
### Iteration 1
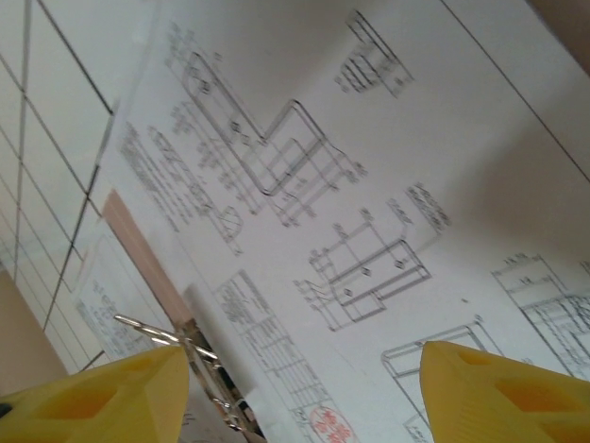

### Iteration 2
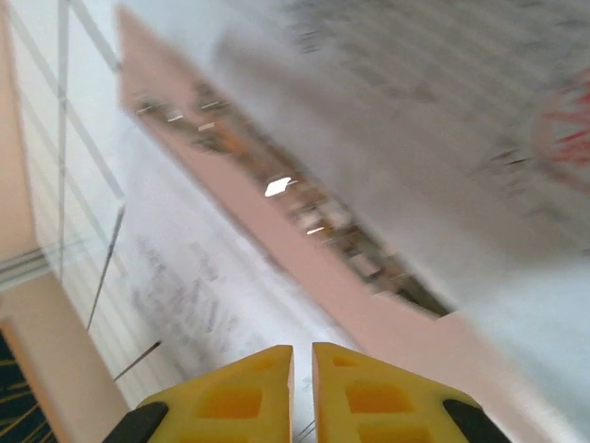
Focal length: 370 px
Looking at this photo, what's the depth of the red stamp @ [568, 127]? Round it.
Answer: About 7 centimeters
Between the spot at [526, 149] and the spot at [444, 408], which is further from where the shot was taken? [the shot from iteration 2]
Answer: The spot at [526, 149]
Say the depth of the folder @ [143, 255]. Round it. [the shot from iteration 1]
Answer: About 26 centimeters
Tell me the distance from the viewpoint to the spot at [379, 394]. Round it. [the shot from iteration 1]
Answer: About 15 centimeters
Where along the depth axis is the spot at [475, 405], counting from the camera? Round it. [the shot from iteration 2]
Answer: About 6 centimeters
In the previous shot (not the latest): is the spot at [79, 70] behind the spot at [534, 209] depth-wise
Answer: Yes
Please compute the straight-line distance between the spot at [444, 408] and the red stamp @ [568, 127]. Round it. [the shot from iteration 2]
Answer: About 6 centimeters
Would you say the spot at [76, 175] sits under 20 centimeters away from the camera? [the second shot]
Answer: No
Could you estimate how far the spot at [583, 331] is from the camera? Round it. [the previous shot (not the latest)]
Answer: About 10 centimeters
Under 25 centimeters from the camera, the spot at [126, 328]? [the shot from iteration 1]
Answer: No
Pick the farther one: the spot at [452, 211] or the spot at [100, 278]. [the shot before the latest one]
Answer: The spot at [100, 278]
